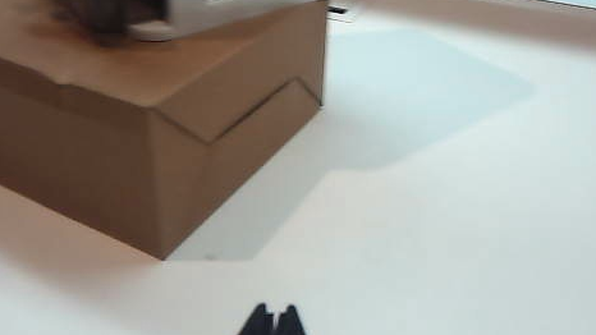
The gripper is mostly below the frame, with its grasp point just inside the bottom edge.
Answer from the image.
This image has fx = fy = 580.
### What's the horizontal offset of the matte brown cardboard box at pixel <108, 131> from the tool tip in this view? No need to be exact. Use a full sentence.
The lateral move that lines the hand up with the matte brown cardboard box at pixel <108, 131> is 10 centimetres left.

### How far should the end effector advance along its axis to be level with the matte brown cardboard box at pixel <108, 131>? No need to be exact. Use a full sentence.
In the gripper's forward direction, the gap from the tips to the matte brown cardboard box at pixel <108, 131> measures 16 centimetres.

